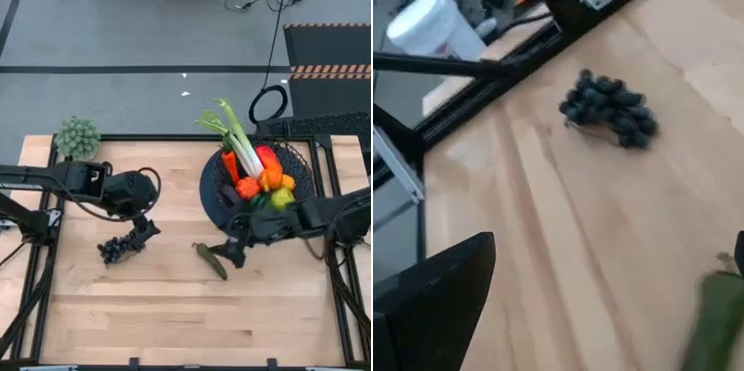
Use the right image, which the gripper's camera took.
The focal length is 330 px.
how far ahead of the gripper tips is the pickle located at [717, 315] along its axis -> about 94 mm
Which way is the pickle located at [717, 315], left or right of the gripper jaws? -> right
